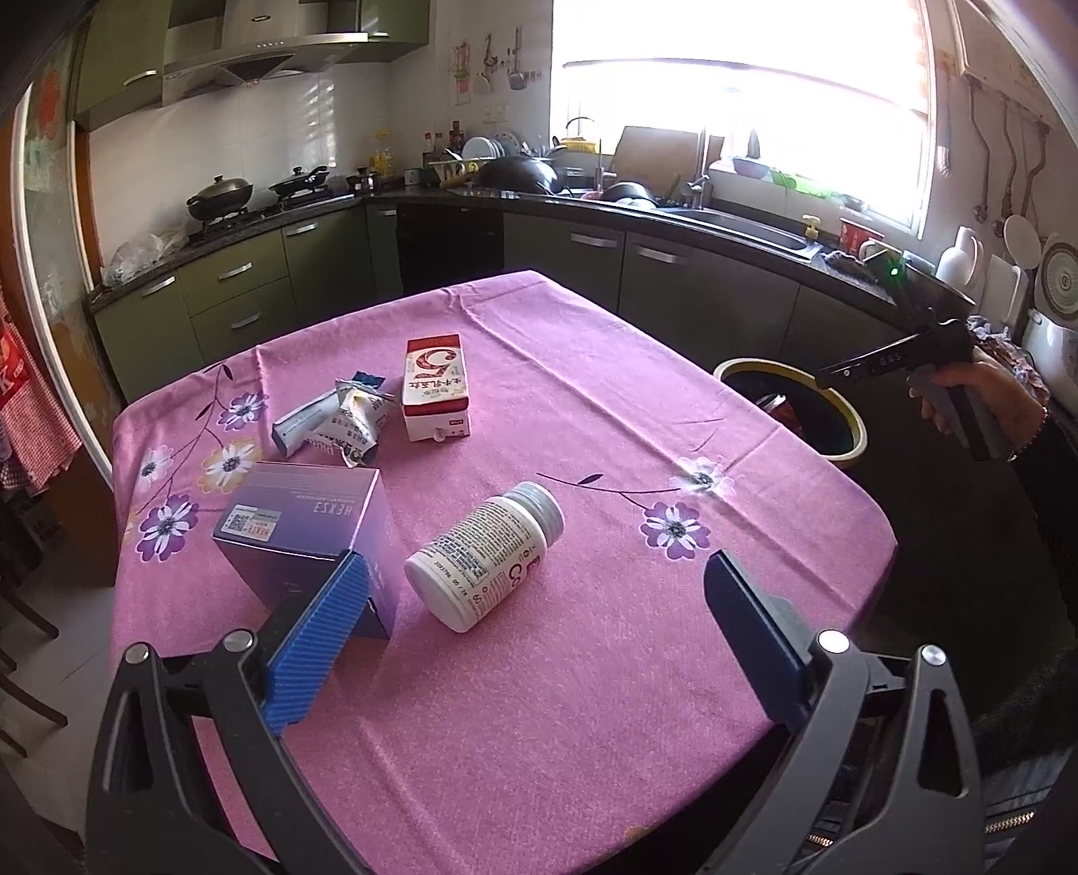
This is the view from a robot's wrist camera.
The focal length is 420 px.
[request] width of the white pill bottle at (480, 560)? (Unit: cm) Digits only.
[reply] 4
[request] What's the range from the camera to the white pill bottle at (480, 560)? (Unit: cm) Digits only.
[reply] 19
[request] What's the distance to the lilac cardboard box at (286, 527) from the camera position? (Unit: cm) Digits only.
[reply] 15
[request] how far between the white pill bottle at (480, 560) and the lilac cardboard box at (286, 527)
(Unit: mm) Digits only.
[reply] 91
